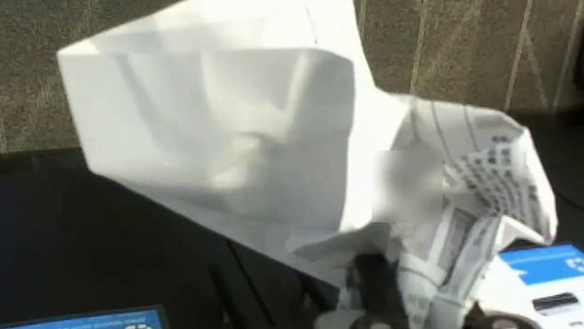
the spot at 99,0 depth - 91.7 centimeters
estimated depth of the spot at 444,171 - 15.8 centimeters
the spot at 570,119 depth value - 118.5 centimeters
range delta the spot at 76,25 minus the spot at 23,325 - 34.1 centimeters
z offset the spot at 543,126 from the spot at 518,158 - 99.3 centimeters
